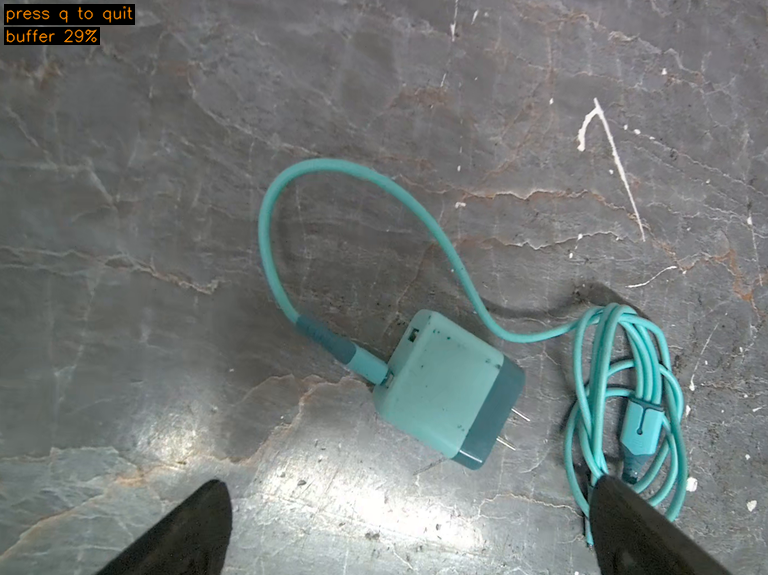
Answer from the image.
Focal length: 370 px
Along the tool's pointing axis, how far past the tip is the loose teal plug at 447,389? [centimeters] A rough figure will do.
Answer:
4
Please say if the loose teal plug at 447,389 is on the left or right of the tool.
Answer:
right
